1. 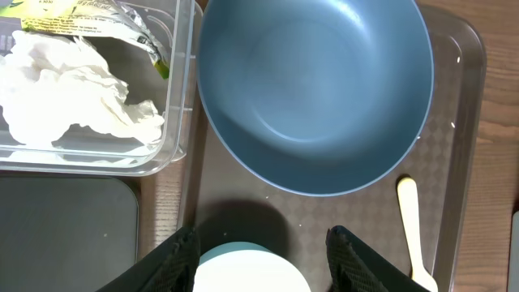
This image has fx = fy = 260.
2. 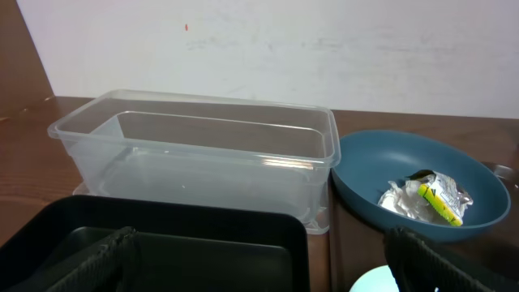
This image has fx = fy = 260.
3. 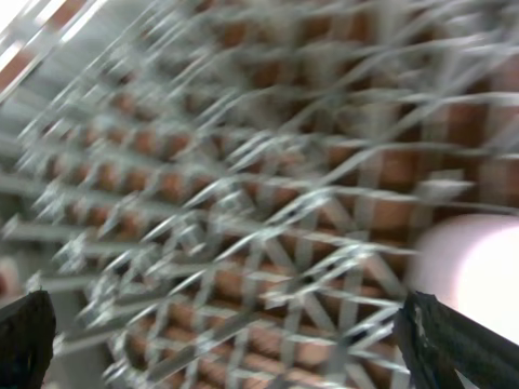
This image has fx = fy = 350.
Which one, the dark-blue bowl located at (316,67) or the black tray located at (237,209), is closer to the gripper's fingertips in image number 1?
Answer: black tray
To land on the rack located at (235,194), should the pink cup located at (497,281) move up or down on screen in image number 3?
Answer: up
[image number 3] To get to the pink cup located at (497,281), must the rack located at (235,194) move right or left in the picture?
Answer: right
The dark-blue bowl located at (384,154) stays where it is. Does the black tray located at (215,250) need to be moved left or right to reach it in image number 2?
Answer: right
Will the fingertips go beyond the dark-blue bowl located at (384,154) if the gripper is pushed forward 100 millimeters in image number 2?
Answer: No
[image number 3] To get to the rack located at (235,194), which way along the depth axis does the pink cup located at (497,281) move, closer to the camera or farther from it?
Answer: farther
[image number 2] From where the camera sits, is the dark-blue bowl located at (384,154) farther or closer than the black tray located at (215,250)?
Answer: farther
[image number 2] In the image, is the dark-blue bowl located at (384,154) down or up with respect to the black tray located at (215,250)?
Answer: up
